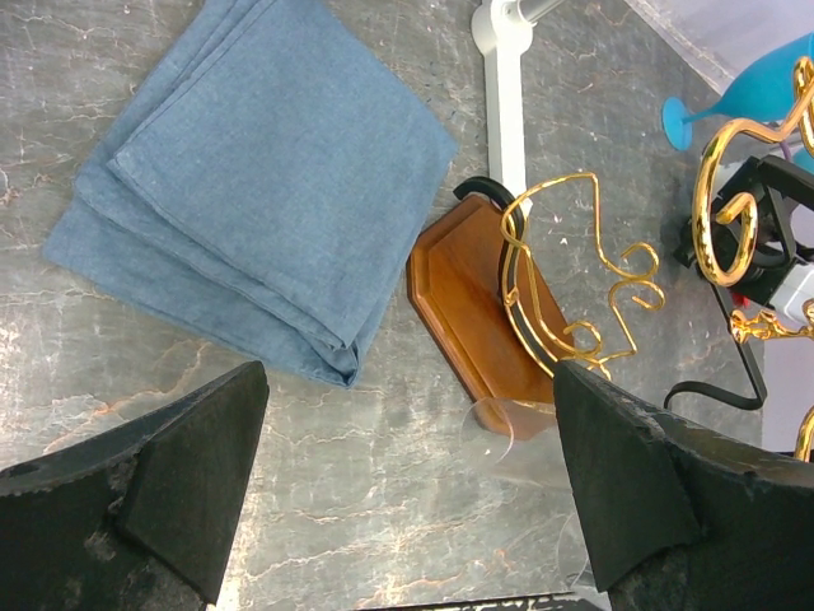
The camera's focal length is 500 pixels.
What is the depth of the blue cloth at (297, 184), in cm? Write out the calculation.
Real span ≈ 20.5 cm
Edge pixels: (127, 109), (415, 237)
Apparent span = sqrt((415 - 127)^2 + (237 - 109)^2) = 315 px
Depth = focal length * real span / apparent span = 500 * 20.5 / 315 = 32.5 cm
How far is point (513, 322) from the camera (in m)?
0.431
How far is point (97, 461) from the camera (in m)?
0.078
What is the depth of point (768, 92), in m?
0.560
